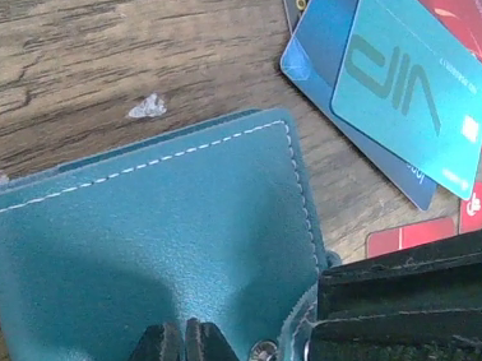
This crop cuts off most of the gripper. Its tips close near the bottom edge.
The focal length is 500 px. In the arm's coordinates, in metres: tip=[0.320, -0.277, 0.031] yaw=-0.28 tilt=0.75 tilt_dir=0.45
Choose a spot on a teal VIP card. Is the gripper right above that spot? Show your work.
Teal VIP card: pixel (411, 89)
Where the gripper would land: (172, 348)
Offset right in the picture: about 0.107 m
Offset up in the picture: about 0.064 m
Picture right, in the arm's axes = (cos(yaw), sin(yaw)) = (cos(-0.28), sin(-0.28)) = (0.961, -0.276)
Picture up, in the arm's axes = (-sin(yaw), cos(yaw)) = (0.276, 0.961)
Move = offset right * picture right + offset up * picture up = 0.107 * (0.961, -0.276) + 0.064 * (0.276, 0.961) = (0.120, 0.032) m
Goal = tip + move = (0.320, -0.277) + (0.120, 0.032) = (0.440, -0.245) m
Distance to move = sqrt(0.120^2 + 0.032^2) = 0.124 m
Lined up (within 0.02 m)? 0.124 >= 0.02, so no
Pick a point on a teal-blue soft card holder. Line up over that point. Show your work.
Teal-blue soft card holder: pixel (181, 225)
Where the gripper would land: (172, 348)
Offset right in the picture: about 0.002 m
Offset up in the picture: about 0.023 m
Picture right, in the arm's axes = (cos(yaw), sin(yaw)) = (cos(-0.28), sin(-0.28)) = (0.961, -0.276)
Picture up, in the arm's axes = (-sin(yaw), cos(yaw)) = (0.276, 0.961)
Move = offset right * picture right + offset up * picture up = 0.002 * (0.961, -0.276) + 0.023 * (0.276, 0.961) = (0.008, 0.022) m
Goal = tip + move = (0.320, -0.277) + (0.008, 0.022) = (0.328, -0.255) m
Distance to move = sqrt(0.008^2 + 0.022^2) = 0.023 m
Lined up already (within 0.02 m)? 0.023 >= 0.02, so no
